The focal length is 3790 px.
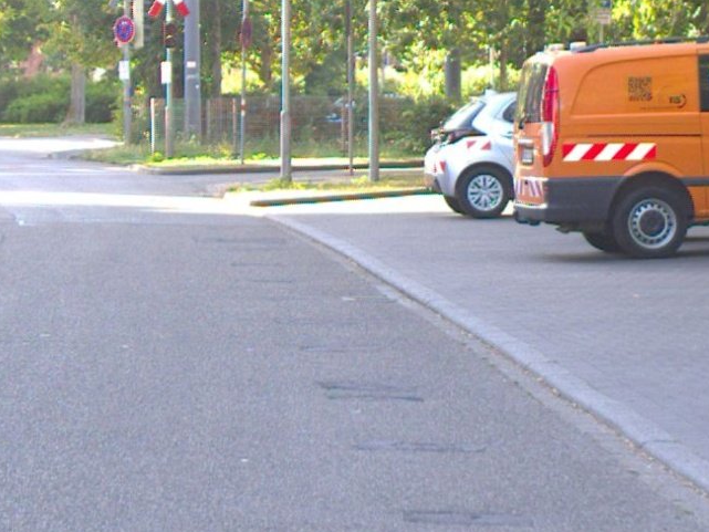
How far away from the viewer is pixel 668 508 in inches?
562

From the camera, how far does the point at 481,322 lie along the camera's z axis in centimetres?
2619

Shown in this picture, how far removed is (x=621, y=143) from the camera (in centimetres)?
3404

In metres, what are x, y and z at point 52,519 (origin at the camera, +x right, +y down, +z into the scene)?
(-1.07, 0.89, 13.47)

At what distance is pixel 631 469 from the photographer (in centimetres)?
1574

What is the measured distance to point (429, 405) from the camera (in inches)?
747

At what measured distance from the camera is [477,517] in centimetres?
1392

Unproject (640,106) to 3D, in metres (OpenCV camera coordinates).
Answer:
(2.57, -1.42, 34.09)

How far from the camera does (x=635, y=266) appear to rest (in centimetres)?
3177

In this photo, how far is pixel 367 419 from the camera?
17953mm

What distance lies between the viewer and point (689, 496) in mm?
14744
